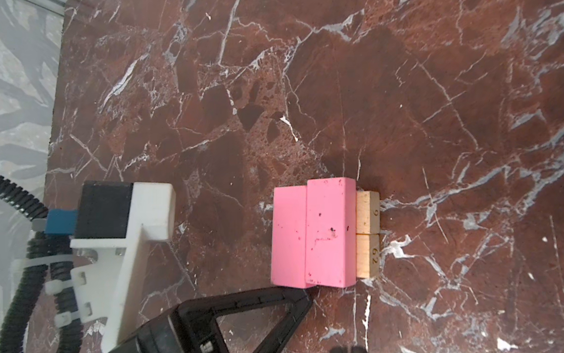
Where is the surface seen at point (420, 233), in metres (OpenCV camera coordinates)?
(0.084, 0.032, 0.191)

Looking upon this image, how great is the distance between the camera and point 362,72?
23.0cm

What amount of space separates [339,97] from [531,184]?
13.6 centimetres

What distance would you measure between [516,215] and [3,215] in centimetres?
74.9

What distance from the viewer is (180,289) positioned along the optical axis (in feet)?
1.13

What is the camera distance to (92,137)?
51.4cm

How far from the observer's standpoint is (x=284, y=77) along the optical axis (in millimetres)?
281

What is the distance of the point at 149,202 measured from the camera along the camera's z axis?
210 mm

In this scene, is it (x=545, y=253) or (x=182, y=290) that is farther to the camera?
(x=182, y=290)

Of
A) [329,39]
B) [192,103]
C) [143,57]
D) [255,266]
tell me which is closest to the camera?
[329,39]

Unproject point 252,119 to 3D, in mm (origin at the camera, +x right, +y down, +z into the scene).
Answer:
(-24, -47, 302)

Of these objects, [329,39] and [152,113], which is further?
[152,113]

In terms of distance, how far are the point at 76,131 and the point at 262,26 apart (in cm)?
37.4

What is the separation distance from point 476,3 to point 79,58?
0.58 m

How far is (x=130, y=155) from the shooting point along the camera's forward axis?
0.44 meters

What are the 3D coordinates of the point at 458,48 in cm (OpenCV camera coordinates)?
(10.6, -7.3, 18.5)

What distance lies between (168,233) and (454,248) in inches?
6.52

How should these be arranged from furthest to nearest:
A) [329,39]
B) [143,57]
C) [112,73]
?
[112,73] > [143,57] > [329,39]

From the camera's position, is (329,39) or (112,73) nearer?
(329,39)

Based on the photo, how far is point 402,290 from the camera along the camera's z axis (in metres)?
0.20

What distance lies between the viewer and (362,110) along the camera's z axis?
228 mm

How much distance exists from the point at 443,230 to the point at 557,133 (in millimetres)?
76

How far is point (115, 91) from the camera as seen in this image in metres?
0.48
